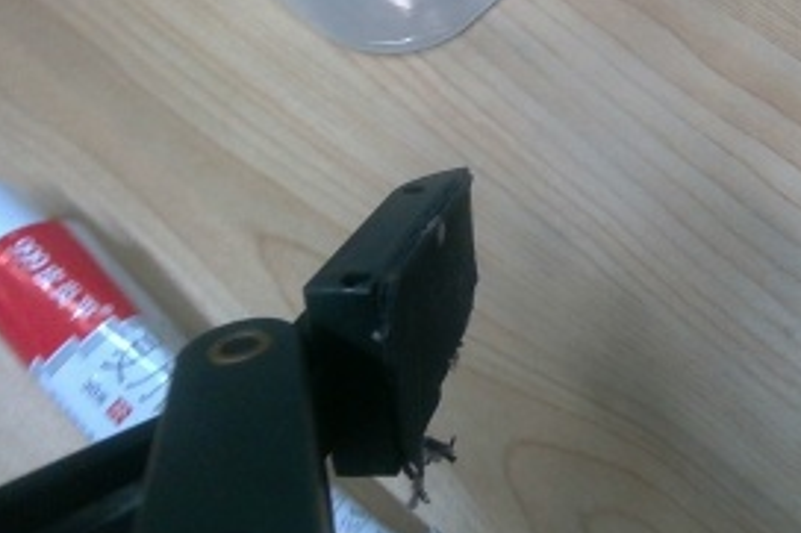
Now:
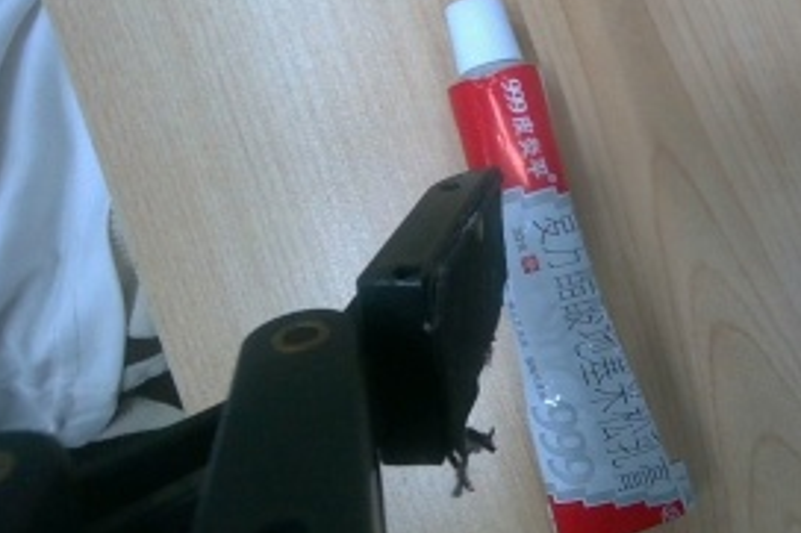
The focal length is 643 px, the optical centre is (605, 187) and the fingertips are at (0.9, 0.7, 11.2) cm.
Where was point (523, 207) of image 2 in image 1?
[84, 356]
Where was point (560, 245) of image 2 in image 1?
[141, 374]
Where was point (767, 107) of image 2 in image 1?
[352, 150]
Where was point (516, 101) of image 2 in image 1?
[33, 258]
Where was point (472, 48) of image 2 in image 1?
out of view
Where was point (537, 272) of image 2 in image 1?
[130, 414]
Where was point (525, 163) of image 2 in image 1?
[69, 310]
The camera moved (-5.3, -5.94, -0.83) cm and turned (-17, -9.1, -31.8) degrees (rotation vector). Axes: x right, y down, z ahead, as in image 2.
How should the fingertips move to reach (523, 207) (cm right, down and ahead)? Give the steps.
In image 1: (84, 356)
Lens distortion: small
Without the rotation = (84, 356) rotated by (17, 9.1, 31.8) degrees = (260, -85)
Disparity in y = -85 - 207 = -292 px
Pixels from centre = -85 - 187 = -272 px
Depth = (focal length × move down - pixels from centre × move ahead) / disparity = (643 × (-5.94) - (-272) × (-0.83)) / (-292) = (-3819.42 - 225.76) / (-292) = -4045.18 / (-292) = 13.9 cm
Right of the camera = (x - centre x) × depth / focal length = (523 - 605) × 13.9 / 643 = -1.8 cm
Down from the camera = (y - centre y) × depth / focal length = (207 - 187) × 13.9 / 643 = 0.4 cm
From the fingertips = (right, down, depth) - fingertips = (-1.8, 0.4, 13.9) - (0.9, 0.7, 11.2) = (-2.7, -0.3, 2.7) cm
Would the fingertips close on that exact spot? no
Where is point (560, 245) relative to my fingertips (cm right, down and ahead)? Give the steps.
In image 1: (141, 374)
Lens distortion: small
Without the rotation = (141, 374) rotated by (17, 9.1, 31.8) degrees = (296, -42)
Disparity in y = -42 - 245 = -287 px
Pixels from centre = -42 - 187 = -229 px
Depth = (focal length × move down - pixels from centre × move ahead) / disparity = (643 × (-5.94) - (-229) × (-0.83)) / (-287) = (-3819.42 - 190.07) / (-287) = -4009.49 / (-287) = 14.0 cm
Right of the camera = (x - centre x) × depth / focal length = (560 - 605) × 14.0 / 643 = -1.0 cm
Down from the camera = (y - centre y) × depth / focal length = (245 - 187) × 14.0 / 643 = 1.3 cm
From the fingertips = (right, down, depth) - fingertips = (-1.0, 1.3, 14.0) - (0.9, 0.7, 11.2) = (-1.9, 0.6, 2.8) cm
Would the fingertips close on that exact spot? no
